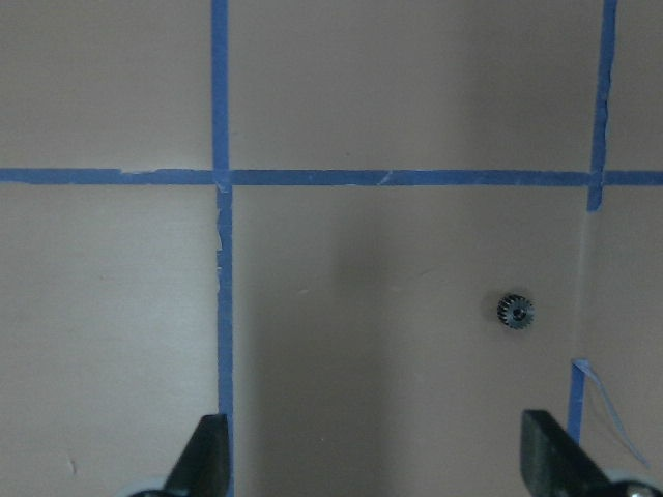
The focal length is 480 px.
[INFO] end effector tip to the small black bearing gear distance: 19 cm
